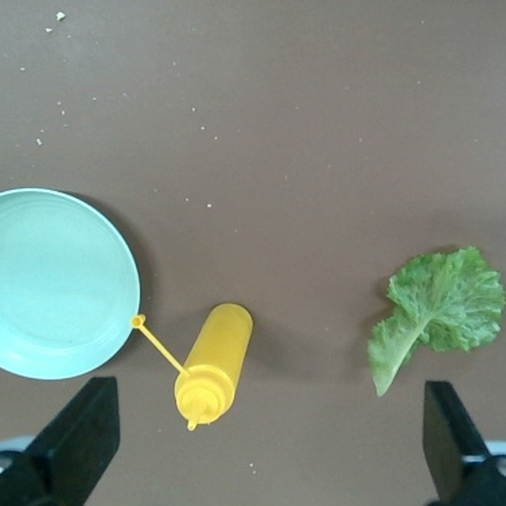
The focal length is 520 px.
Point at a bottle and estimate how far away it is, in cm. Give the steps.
Pixel: (206, 385)
Edge pixels: (190, 355), (238, 379)
Apparent size = √((238 - 190)² + (379 - 355)²) = 54 px
Real size ≈ 4.4 cm
Distance from the camera = focal length × real size / apparent size = 520 × 4.4 / 54 = 42.4 cm
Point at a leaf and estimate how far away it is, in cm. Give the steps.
Pixel: (448, 295)
Edge pixels: (371, 340), (499, 276)
Apparent size = √((499 - 371)² + (340 - 276)²) = 143 px
Real size ≈ 14.4 cm
Distance from the camera = focal length × real size / apparent size = 520 × 14.4 / 143 = 52.4 cm
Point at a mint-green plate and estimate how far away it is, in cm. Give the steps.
Pixel: (39, 273)
Edge pixels: (40, 189), (40, 378)
Apparent size = 378 - 189 = 189 px
Real size ≈ 19.7 cm
Distance from the camera = focal length × real size / apparent size = 520 × 19.7 / 189 = 54.2 cm
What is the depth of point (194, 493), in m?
0.581
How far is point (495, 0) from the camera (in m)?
0.486
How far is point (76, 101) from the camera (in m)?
0.505
